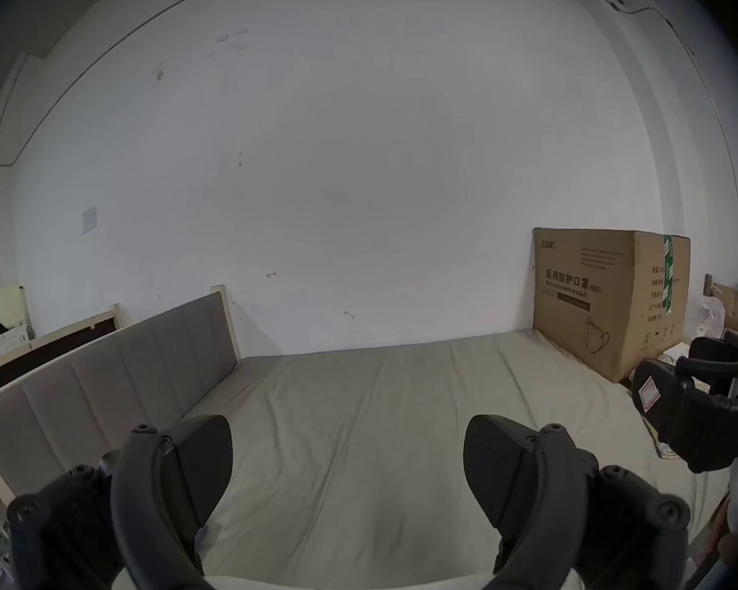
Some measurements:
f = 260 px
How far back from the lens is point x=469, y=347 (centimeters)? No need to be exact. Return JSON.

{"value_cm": 105}

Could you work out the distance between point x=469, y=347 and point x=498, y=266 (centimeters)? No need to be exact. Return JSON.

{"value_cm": 41}

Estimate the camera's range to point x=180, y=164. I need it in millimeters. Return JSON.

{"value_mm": 1000}

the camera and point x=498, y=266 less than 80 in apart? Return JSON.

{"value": true}

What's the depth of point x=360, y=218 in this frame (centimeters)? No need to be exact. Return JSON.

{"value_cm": 109}

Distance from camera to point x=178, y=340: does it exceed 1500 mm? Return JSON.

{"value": false}

